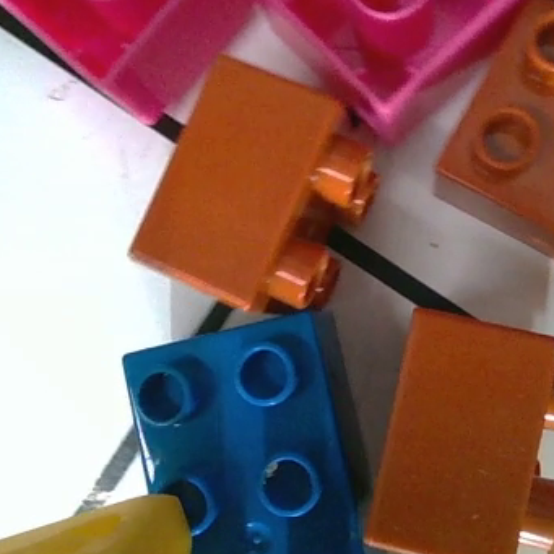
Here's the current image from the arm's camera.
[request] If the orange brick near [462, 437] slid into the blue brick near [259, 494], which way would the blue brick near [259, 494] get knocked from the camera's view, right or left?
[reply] left
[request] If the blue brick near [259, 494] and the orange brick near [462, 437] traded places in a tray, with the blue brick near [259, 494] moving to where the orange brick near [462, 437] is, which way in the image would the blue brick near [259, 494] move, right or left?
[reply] right
